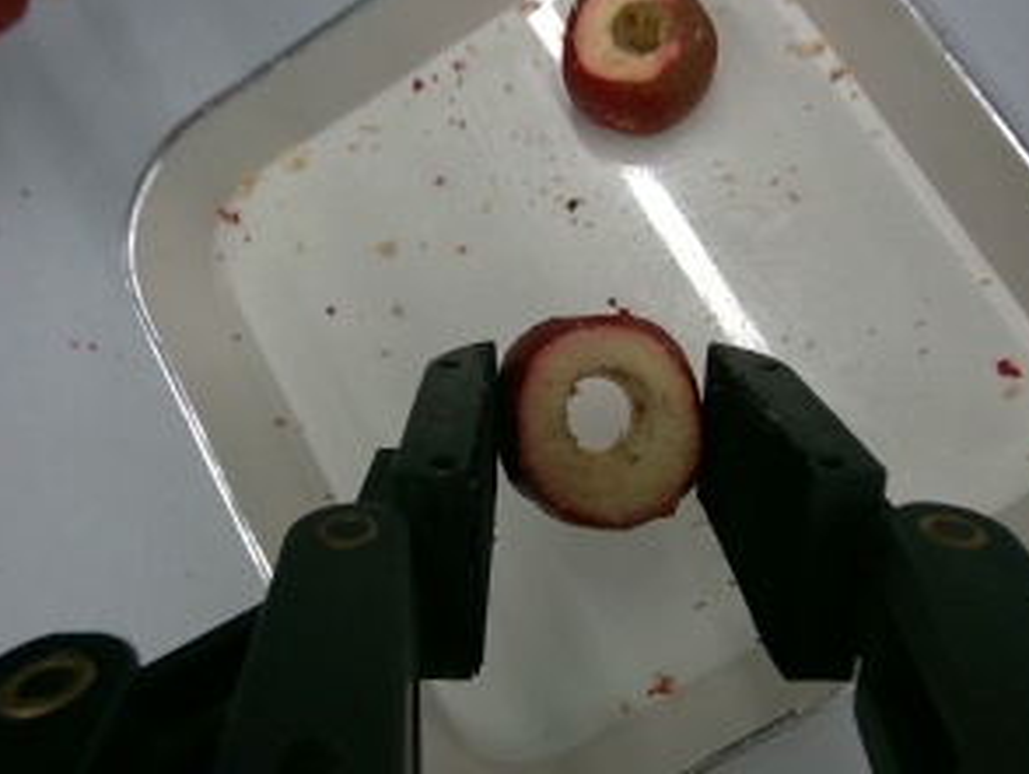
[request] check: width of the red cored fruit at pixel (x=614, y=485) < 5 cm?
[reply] yes
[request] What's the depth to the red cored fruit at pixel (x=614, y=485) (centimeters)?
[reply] 8.4
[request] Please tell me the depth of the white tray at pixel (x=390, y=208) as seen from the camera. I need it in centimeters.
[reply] 15.9
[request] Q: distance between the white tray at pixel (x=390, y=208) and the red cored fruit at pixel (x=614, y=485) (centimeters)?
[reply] 9.6
